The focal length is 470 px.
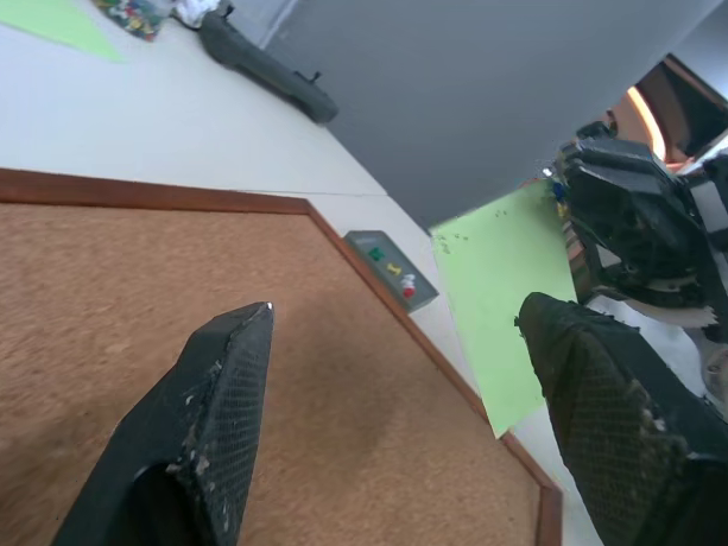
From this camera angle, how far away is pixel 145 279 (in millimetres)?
192

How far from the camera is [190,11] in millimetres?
584

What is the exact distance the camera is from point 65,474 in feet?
0.395

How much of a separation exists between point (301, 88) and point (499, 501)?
609 millimetres

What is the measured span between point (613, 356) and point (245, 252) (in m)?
0.222

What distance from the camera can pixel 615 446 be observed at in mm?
68

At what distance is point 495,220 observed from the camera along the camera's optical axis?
0.176 m

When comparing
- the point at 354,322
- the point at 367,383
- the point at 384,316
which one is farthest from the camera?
the point at 384,316

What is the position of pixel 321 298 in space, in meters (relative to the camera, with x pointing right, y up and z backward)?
(-0.026, -0.016, -0.289)

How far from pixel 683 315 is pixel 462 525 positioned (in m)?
0.137

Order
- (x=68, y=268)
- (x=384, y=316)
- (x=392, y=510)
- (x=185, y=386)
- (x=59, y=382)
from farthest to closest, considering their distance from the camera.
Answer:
(x=384, y=316) > (x=392, y=510) > (x=68, y=268) > (x=59, y=382) > (x=185, y=386)

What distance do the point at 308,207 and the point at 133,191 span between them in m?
0.168

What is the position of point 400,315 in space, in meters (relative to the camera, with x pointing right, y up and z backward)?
(0.028, -0.032, -0.354)

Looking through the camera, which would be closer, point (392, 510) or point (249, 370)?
point (249, 370)

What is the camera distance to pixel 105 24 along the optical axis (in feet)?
1.358

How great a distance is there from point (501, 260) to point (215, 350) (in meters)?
0.131

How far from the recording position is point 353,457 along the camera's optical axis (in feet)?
0.668

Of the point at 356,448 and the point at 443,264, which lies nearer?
the point at 443,264

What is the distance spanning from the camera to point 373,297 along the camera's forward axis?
0.349m

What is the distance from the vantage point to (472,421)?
1.022ft

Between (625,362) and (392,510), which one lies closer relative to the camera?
(625,362)

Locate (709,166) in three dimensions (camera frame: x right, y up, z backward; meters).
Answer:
(0.121, 0.037, -0.162)

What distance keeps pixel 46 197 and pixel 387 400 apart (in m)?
0.186
